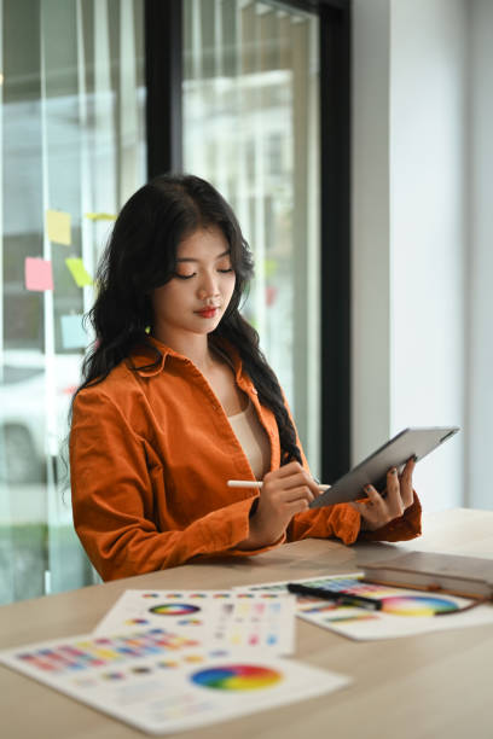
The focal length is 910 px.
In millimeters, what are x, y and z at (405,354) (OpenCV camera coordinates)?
(536, -51, 3059)

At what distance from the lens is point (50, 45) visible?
2238 millimetres

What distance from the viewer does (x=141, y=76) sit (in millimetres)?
2465

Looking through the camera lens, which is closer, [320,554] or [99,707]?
[99,707]

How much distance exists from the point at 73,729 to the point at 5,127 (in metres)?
1.74

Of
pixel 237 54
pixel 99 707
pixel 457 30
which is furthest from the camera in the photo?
pixel 457 30

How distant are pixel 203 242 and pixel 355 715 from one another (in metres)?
0.91

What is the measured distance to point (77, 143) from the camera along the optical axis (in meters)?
2.30

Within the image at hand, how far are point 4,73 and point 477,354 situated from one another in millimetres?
2005

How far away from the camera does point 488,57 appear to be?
10.9ft

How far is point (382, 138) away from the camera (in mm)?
2979

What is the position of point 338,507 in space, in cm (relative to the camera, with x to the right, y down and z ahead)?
(15, 22, 147)

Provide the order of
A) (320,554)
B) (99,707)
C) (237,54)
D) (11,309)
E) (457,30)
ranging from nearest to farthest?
1. (99,707)
2. (320,554)
3. (11,309)
4. (237,54)
5. (457,30)

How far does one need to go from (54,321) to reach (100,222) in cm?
30

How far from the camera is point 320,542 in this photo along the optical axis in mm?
1438

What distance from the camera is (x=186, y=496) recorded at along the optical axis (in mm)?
1446

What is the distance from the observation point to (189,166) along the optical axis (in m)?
2.60

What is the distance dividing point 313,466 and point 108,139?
132cm

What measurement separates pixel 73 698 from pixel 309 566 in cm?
57

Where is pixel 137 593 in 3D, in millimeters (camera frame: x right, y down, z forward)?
(-128, 263, 1063)

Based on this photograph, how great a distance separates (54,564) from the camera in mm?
2262
